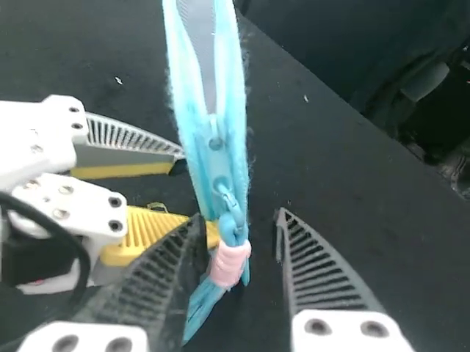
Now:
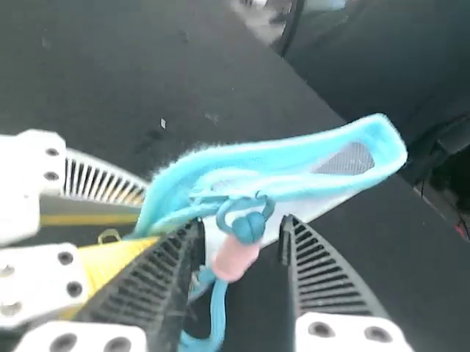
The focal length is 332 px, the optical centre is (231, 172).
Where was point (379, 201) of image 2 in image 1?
[346, 143]
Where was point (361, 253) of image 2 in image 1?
[332, 192]
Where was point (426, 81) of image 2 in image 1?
[385, 27]
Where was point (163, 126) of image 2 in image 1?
[120, 83]
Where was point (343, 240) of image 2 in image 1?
[313, 182]
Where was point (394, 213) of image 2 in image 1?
[362, 153]
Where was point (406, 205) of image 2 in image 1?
[373, 145]
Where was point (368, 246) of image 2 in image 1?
[338, 186]
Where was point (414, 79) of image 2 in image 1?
[373, 26]
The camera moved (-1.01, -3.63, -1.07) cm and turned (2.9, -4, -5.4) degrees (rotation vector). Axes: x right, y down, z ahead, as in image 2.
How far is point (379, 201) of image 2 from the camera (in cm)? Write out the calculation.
In image 1: (346, 143)
Lens distortion: small
Corrected for the turn = (346, 143) rotated by (-2.9, 4, 5.4) degrees = (374, 172)
Parallax in y = 172 - 201 = -29 px
Pixels from centre = 172 - 172 = 0 px
Depth = (focal length * move down - pixels from centre * move ahead) / parallax = (332 * (-3.63) - 0 * (-1.07)) / (-29) = (-1205.16 - 0) / (-29) = -1205.16 / (-29) = 41.6 cm
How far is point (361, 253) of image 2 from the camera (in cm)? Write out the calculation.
In image 1: (332, 192)
Lens distortion: small
Corrected for the turn = (332, 192) rotated by (-2.9, 4, 5.4) degrees = (355, 220)
Parallax in y = 220 - 253 = -33 px
Pixels from centre = 220 - 172 = 48 px
Depth = (focal length * move down - pixels from centre * move ahead) / parallax = (332 * (-3.63) - 48 * (-1.07)) / (-33) = (-1205.16 - (-51.36)) / (-33) = -1153.8 / (-33) = 35.0 cm
